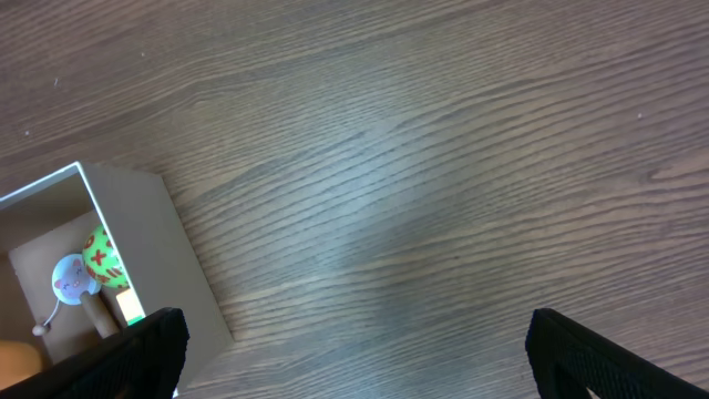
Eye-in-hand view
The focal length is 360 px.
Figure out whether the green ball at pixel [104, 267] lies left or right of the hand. left
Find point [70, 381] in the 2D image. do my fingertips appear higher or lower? higher
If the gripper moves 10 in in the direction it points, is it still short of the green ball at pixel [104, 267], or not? no
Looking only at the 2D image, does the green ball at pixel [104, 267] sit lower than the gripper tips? no
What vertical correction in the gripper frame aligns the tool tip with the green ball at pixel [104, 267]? 4.1 in down
